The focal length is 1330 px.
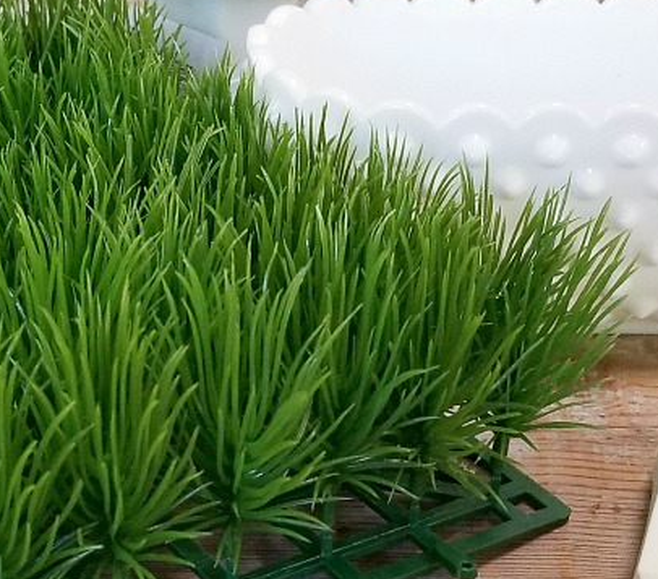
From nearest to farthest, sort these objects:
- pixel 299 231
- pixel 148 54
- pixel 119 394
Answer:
pixel 119 394 → pixel 299 231 → pixel 148 54

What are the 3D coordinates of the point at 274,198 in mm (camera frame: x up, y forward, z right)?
(23, 340, -14)

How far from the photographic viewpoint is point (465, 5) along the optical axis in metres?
0.49

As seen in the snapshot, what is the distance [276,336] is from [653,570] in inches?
4.1

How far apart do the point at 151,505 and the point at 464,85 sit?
253 mm

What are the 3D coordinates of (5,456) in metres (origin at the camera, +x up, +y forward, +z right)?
(-0.03, 0.26, -0.06)

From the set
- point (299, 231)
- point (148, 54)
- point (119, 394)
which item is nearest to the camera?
point (119, 394)

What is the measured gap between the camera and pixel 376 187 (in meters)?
0.34

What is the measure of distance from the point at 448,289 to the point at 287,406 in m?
0.05

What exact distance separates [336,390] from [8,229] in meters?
0.09

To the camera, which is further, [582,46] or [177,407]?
[582,46]

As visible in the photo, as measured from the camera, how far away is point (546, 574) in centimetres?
33

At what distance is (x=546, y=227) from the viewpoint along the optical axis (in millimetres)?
345

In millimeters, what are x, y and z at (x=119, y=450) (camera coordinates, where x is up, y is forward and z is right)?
(-32, 273, -42)

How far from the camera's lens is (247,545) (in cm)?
33

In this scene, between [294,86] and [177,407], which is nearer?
[177,407]

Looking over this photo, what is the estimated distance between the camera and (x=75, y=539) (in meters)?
0.28

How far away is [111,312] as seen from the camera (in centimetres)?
29

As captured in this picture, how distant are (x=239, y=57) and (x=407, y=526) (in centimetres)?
27

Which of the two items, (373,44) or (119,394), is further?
(373,44)

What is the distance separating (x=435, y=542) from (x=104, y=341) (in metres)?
0.10

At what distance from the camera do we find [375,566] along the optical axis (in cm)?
32

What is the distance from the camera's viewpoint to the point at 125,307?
0.28m
